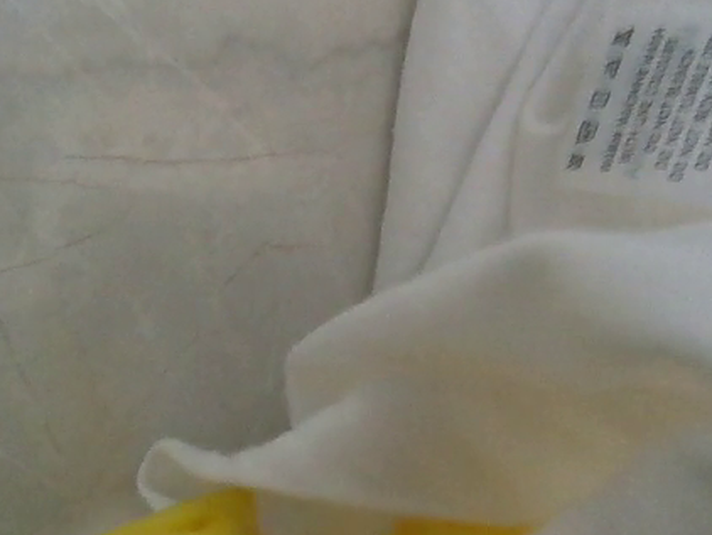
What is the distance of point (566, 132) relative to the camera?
12.2 centimetres

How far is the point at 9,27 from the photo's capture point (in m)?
0.08

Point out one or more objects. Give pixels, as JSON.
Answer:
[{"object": "printed care label", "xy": [677, 102]}]

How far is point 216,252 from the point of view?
0.10 metres

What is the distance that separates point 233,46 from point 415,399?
0.06 m

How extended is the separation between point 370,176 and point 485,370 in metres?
0.05

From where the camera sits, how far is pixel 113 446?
96mm

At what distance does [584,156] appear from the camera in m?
0.12

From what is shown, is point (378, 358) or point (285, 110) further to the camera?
point (285, 110)

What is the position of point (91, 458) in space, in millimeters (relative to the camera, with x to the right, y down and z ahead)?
(-39, 28, 95)

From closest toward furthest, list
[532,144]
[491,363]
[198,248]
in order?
[491,363] < [198,248] < [532,144]

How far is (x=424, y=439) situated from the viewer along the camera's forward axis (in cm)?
7.8

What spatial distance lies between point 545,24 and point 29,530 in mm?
122

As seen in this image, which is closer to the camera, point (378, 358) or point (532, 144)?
point (378, 358)

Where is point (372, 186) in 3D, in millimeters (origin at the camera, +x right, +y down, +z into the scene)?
(3, -14, 117)

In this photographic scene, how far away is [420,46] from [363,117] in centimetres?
1.6

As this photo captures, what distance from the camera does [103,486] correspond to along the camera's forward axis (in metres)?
0.10

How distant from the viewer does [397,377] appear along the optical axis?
81 millimetres
